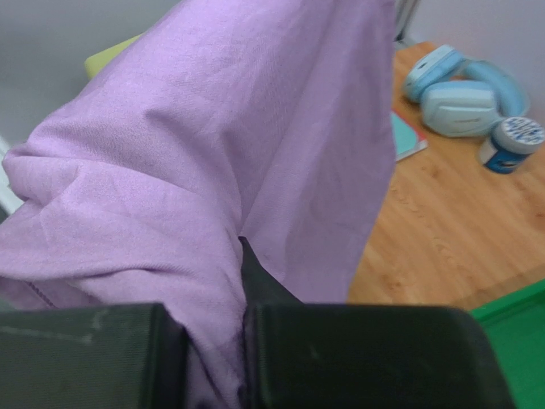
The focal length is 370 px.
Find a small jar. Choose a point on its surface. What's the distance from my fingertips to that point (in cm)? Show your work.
Where the fingertips would meet: at (226, 245), depth ≈ 14.9 cm
Small jar: at (516, 138), depth ≈ 55.2 cm
Ahead = object depth − fingertip depth = 55.2 − 14.9 = 40.3 cm
Right of the fingertips ≈ 44.1 cm
Down from the fingertips ≈ -11.6 cm
Distance = √(ahead² + right² + down²) = √(40.3² + 44.1² + (-11.6)²) = 60.9 cm
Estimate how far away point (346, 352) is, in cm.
3.2
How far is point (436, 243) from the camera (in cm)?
53.4
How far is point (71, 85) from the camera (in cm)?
59.9
